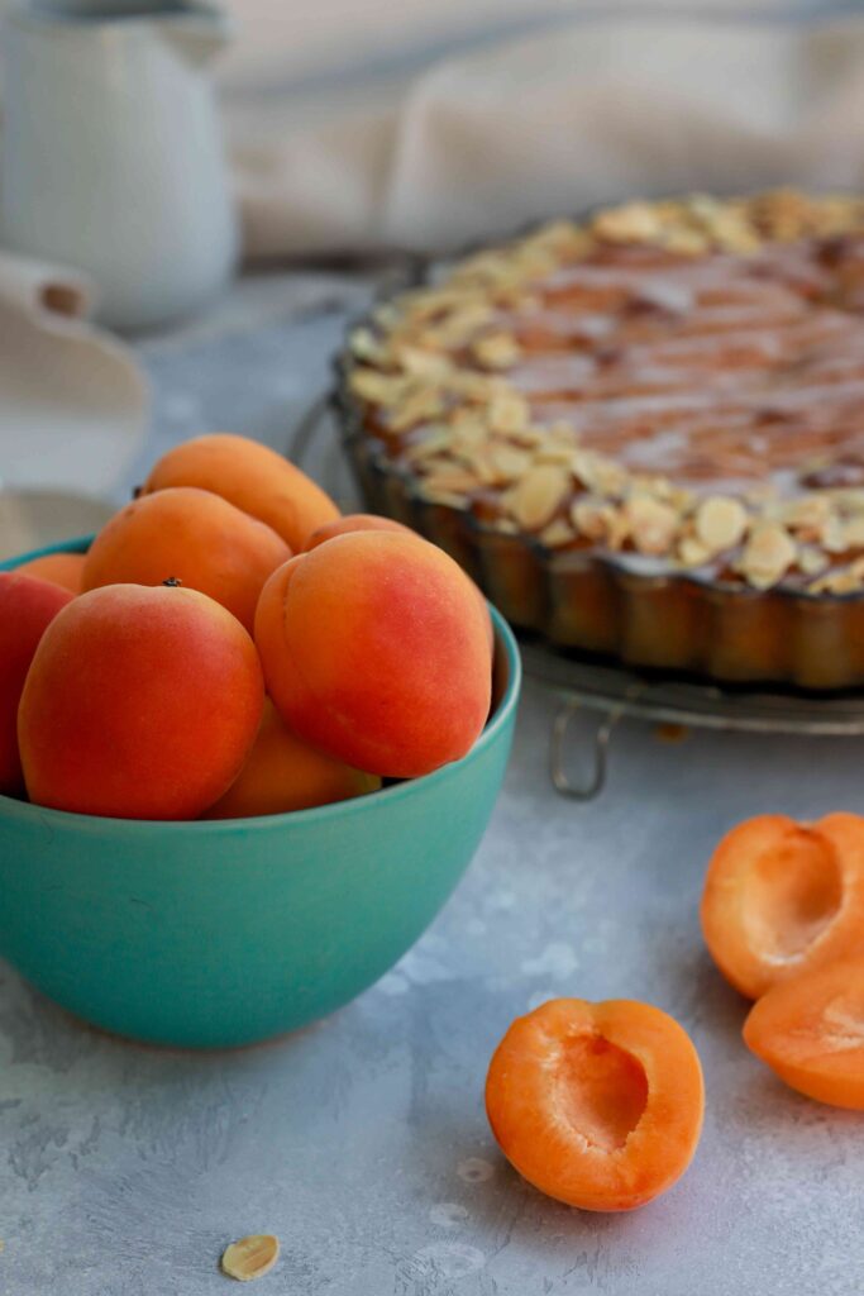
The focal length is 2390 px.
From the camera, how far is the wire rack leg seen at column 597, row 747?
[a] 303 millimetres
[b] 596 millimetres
b

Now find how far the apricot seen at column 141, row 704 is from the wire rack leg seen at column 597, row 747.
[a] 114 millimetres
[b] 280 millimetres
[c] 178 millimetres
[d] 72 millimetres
c

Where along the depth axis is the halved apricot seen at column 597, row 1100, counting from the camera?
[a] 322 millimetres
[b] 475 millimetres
b

